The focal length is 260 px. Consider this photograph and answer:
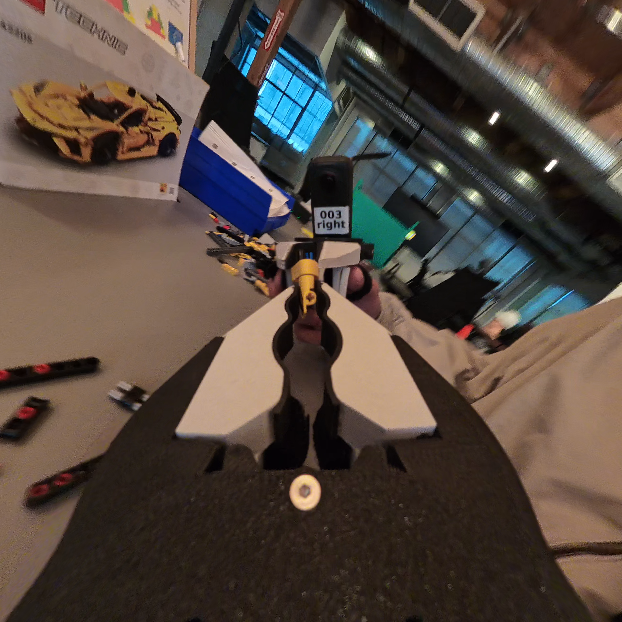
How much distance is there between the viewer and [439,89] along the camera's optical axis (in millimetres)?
4104

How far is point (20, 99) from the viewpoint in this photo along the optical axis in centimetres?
23.3

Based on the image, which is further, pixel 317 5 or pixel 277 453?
pixel 317 5

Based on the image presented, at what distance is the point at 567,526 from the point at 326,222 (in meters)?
0.337

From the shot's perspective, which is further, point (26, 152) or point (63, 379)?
point (26, 152)

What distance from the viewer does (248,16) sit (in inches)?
167.29

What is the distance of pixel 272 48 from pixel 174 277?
185.76 inches

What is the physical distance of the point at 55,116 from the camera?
0.856 ft

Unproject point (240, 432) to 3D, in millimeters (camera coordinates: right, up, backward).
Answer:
(-17, -30, -64)

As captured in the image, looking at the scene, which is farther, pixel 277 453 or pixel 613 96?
pixel 613 96

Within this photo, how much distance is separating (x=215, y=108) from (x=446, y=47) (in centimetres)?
300.1

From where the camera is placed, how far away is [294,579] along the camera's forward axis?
0.131 ft

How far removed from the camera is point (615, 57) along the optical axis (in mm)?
2588

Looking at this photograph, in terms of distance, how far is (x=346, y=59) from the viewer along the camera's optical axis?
465.1 cm

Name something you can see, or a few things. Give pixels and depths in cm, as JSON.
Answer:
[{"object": "yellow car", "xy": [91, 124], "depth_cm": 29.4}, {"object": "blue bin", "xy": [229, 188], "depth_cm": 54.1}]

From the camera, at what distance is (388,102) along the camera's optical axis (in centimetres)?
486.8

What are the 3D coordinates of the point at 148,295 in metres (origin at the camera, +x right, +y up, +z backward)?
(-0.163, 0.016, -0.261)

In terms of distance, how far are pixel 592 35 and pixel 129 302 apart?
4.605 metres
